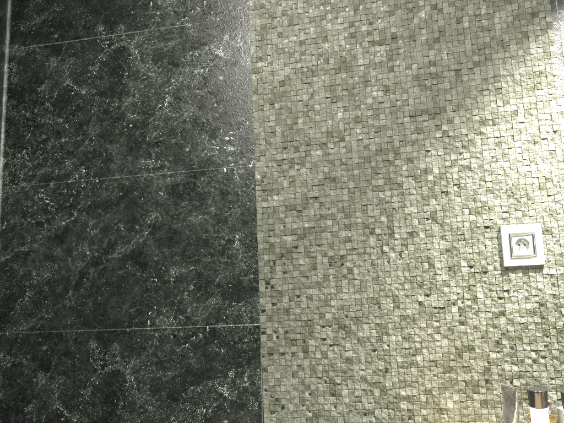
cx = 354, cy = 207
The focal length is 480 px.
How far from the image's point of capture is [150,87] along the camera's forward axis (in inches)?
71.1

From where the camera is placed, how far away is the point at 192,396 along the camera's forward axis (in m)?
1.63

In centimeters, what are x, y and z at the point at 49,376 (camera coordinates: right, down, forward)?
(-109, 60, 172)

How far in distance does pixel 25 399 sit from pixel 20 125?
1.03m

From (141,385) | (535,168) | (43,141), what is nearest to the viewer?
(535,168)

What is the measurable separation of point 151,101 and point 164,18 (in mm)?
329

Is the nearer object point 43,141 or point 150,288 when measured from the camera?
point 150,288

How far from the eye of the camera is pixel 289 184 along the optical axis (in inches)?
65.5

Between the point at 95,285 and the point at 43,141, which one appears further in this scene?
the point at 43,141

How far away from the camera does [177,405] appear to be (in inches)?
64.2

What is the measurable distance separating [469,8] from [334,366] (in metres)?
1.28

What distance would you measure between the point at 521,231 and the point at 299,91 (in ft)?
2.91

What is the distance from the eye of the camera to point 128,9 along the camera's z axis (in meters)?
1.86

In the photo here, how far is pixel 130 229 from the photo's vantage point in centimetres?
174

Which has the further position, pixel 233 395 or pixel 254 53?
pixel 254 53

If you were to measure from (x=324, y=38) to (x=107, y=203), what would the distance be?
3.27 ft

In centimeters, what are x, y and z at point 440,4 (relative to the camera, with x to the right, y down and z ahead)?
(30, -70, 165)

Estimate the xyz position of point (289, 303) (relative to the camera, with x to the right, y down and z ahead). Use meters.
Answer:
(-0.21, 0.32, 1.61)

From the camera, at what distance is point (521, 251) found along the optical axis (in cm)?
151

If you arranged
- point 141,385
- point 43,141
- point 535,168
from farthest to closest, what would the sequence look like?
point 43,141 > point 141,385 > point 535,168

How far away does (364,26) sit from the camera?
169 cm

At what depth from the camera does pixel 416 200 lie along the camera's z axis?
1586 mm

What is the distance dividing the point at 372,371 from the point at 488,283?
1.52ft
